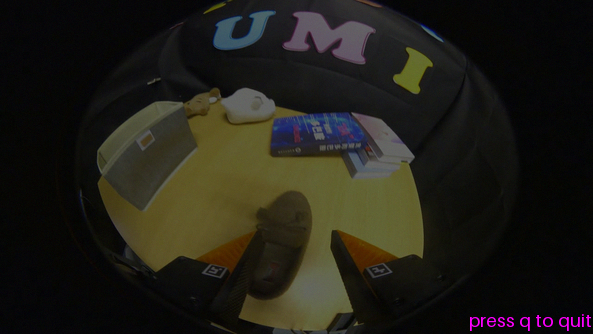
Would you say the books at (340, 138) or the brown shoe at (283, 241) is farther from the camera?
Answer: The books is more distant.
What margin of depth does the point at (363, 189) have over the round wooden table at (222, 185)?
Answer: The gap is 6.2 cm.
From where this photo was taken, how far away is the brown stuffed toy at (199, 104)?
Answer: Roughly 48.0 cm.
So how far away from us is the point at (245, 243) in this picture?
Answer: Depth: 11.1 cm.
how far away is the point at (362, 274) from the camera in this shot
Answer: It's about 6.4 cm away.
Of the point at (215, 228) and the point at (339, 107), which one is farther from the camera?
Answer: That's the point at (339, 107).
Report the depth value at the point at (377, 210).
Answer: 34.2 cm from the camera.
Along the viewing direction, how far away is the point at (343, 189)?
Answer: Roughly 37.2 cm.
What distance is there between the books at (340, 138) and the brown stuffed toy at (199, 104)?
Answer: Straight line: 59.1 cm.
